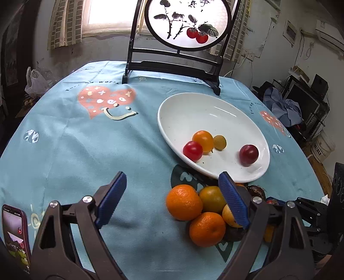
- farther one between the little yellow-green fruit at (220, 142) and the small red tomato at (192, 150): The little yellow-green fruit.
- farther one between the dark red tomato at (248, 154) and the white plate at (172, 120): The white plate.
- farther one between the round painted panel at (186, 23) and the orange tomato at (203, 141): The round painted panel.
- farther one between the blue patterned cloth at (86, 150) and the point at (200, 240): The blue patterned cloth at (86, 150).
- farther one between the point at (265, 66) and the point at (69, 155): The point at (265, 66).
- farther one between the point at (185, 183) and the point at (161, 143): The point at (161, 143).
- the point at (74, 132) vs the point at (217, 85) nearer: The point at (74, 132).
